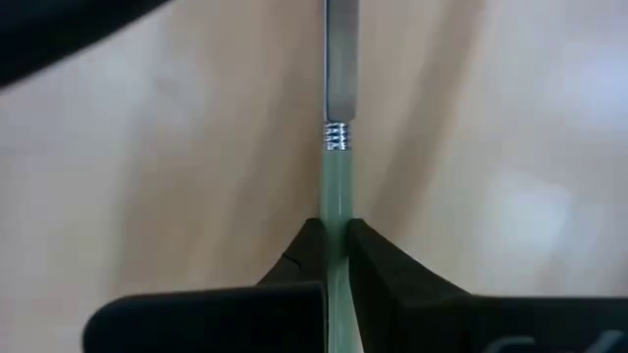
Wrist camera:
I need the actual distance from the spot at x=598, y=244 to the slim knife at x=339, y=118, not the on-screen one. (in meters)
0.12 m
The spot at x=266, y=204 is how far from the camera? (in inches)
4 in
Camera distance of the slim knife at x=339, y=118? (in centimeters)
10 cm
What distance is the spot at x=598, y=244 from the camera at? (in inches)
5 in
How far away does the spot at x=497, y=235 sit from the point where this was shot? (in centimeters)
12 cm
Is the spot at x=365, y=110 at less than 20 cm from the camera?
Yes
